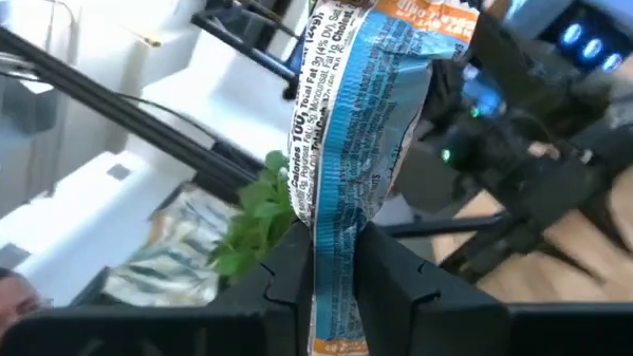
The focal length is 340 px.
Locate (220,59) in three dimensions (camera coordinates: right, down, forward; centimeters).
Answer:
(-106.4, -130.9, 377.8)

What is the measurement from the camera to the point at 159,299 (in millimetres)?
2632

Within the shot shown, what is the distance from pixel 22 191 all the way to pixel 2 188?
8.33 inches

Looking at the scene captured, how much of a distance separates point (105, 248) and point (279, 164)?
10.694 ft

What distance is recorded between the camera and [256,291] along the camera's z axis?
0.06 meters

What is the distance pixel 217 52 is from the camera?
3786 millimetres

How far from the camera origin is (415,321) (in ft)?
0.21

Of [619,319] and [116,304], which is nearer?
[619,319]

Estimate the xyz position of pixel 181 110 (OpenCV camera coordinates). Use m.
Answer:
(-1.350, -0.675, 3.398)

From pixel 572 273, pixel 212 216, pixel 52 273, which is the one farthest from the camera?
pixel 212 216

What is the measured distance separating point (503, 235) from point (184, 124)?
127.11 inches

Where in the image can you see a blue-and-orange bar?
(355,128)

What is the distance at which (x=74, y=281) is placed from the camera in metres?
2.77

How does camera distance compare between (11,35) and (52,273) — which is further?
(52,273)

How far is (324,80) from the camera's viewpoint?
0.09 meters

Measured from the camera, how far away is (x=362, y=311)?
0.09m

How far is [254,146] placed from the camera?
3.40 meters

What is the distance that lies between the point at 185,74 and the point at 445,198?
387.5 centimetres
